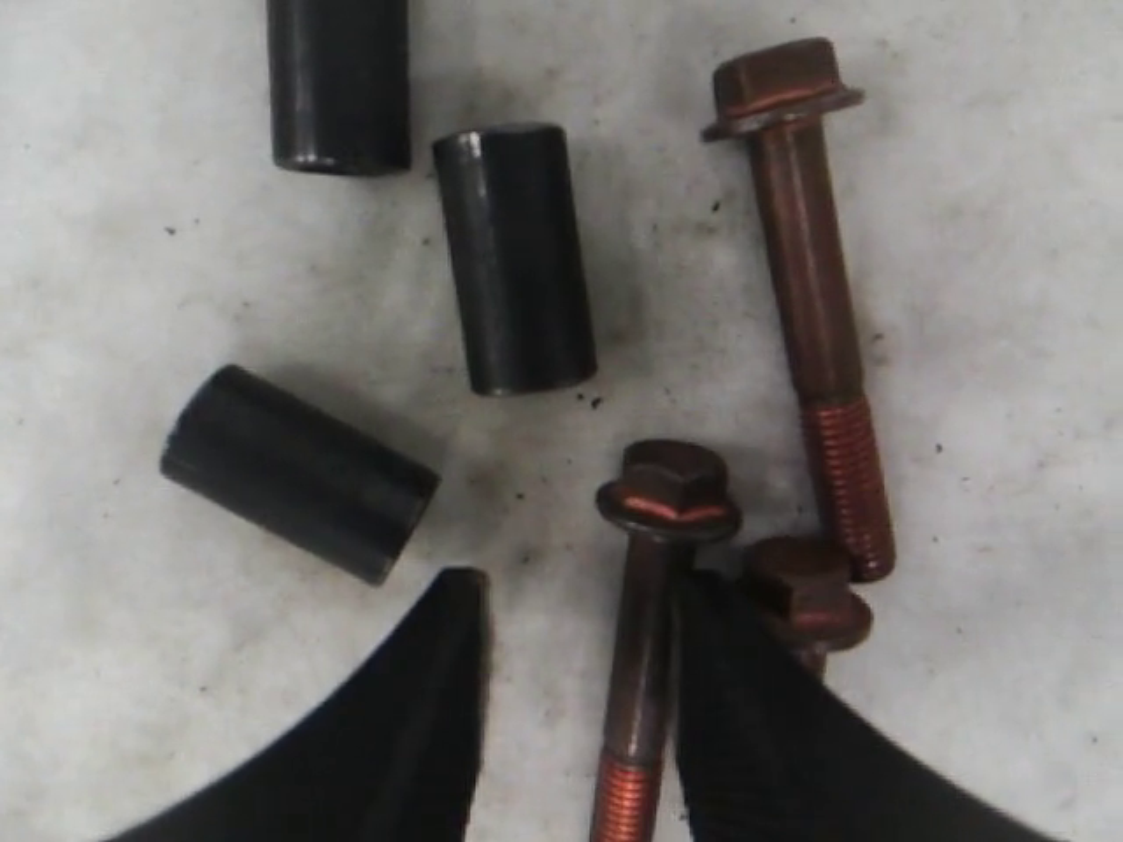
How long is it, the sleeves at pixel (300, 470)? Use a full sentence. In real life, the sleeves at pixel (300, 470) is about 0.033 meters long.
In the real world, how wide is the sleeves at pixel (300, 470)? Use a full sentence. The real width of the sleeves at pixel (300, 470) is roughly 0.017 meters.
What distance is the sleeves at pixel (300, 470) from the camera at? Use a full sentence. The distance between the lens and the sleeves at pixel (300, 470) is 0.114 meters.
